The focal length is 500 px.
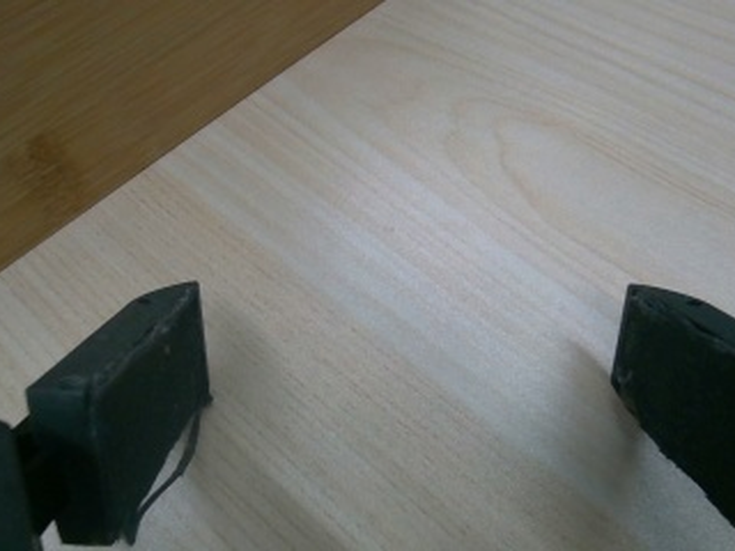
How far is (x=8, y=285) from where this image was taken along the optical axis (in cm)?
11.1

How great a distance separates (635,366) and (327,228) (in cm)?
7.0

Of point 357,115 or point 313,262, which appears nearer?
point 313,262

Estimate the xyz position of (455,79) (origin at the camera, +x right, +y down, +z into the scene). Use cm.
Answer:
(2.6, -5.7, 14.4)

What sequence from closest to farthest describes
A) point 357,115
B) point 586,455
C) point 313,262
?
point 586,455
point 313,262
point 357,115

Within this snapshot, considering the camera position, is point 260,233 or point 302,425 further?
point 260,233

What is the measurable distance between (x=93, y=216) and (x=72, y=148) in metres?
0.02

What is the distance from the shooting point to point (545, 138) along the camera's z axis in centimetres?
13.3

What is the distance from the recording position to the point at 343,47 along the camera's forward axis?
0.495ft

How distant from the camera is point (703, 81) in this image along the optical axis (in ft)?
0.47

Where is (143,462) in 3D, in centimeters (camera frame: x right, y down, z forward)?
(-3.0, 2.5, 6.7)

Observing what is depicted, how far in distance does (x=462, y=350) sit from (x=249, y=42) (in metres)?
0.10

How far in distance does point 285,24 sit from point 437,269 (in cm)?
8.0

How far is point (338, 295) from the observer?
111 millimetres

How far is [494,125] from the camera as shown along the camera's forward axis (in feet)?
0.44

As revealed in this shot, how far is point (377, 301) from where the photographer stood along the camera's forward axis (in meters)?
0.11

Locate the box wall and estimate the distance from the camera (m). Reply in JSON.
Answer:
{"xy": [17, 127], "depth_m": 0.097}

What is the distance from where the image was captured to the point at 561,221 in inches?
4.73
